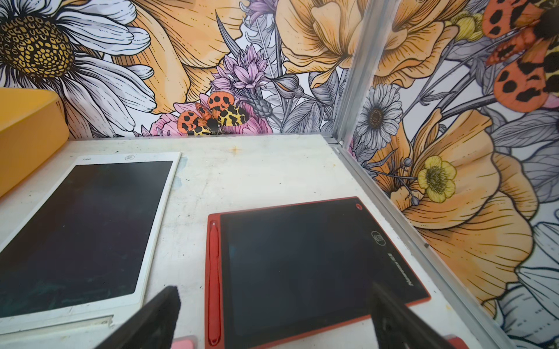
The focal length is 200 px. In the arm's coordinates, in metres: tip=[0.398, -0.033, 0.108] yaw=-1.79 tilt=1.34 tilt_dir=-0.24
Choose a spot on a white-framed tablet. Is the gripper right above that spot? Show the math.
White-framed tablet: at (76, 255)
Spot straight below the gripper: below the picture
Gap right in the picture: about -0.194 m
Gap up in the picture: about 0.065 m
Picture right, in the arm's axes = (cos(yaw), sin(yaw)) = (cos(-1.79), sin(-1.79)) = (-0.217, -0.976)
Picture up, in the arm's axes = (-sin(yaw), cos(yaw)) = (0.976, -0.217)
Move = gap right * picture right + gap up * picture up = -0.194 * (-0.217, -0.976) + 0.065 * (0.976, -0.217) = (0.106, 0.175) m
New position = tip + move = (0.398, -0.033) + (0.106, 0.175) = (0.504, 0.142) m
Distance to move = sqrt(0.106^2 + 0.175^2) = 0.205 m
Lined up (within 0.02 m)? 0.205 >= 0.02, so no
